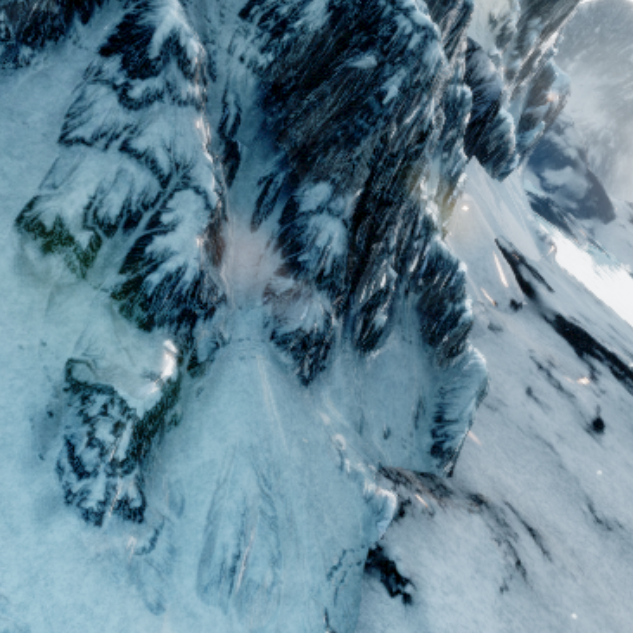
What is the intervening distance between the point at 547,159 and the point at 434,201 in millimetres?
44960

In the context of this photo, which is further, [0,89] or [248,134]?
[248,134]

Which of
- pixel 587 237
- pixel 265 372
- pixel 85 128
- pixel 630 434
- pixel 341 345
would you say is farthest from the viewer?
pixel 587 237

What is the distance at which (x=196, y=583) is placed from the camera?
2993 millimetres

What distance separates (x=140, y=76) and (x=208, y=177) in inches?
26.1

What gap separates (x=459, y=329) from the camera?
18.8 feet

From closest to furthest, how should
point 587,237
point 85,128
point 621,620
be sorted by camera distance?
point 85,128 → point 621,620 → point 587,237

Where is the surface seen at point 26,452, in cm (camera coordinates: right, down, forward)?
(-117, 53, 250)

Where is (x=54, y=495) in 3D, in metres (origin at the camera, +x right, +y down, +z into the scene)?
(-1.06, 0.71, 2.53)

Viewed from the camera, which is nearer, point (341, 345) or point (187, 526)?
point (187, 526)

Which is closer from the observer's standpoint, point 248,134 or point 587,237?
point 248,134

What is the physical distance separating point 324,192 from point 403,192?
35.4 inches

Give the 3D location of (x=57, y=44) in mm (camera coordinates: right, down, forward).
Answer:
(-1386, -1480, 2940)

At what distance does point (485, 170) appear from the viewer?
1540 cm

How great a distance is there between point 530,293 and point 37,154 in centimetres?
1117

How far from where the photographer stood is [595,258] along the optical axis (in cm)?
3268

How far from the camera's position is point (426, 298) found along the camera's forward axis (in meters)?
5.62

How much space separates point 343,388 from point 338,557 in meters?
1.22

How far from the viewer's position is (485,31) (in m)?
16.3

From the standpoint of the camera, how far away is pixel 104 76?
302 centimetres

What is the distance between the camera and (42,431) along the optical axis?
2.57m

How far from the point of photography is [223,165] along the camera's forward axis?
3.67m

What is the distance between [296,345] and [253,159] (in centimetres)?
134
